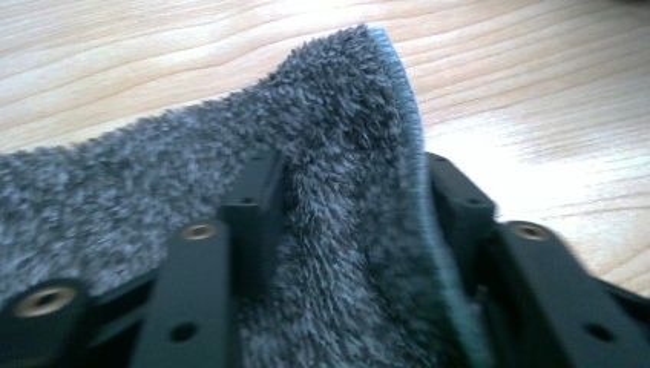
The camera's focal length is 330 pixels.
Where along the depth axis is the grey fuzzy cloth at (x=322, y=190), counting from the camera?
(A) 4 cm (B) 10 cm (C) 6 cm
(B)
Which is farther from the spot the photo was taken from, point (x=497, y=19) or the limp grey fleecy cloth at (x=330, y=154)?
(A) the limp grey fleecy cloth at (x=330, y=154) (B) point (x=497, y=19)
(B)
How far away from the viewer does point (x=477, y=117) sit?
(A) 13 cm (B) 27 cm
(A)
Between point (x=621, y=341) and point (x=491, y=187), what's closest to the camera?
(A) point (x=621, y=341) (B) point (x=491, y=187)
(A)
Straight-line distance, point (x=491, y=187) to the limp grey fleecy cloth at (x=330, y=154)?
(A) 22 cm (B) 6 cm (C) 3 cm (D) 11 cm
(B)
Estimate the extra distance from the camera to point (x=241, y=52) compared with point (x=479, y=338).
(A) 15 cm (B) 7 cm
(B)
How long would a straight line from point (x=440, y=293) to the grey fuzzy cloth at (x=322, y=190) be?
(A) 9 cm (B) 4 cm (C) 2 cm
(B)
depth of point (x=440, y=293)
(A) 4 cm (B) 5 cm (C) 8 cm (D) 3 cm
(C)
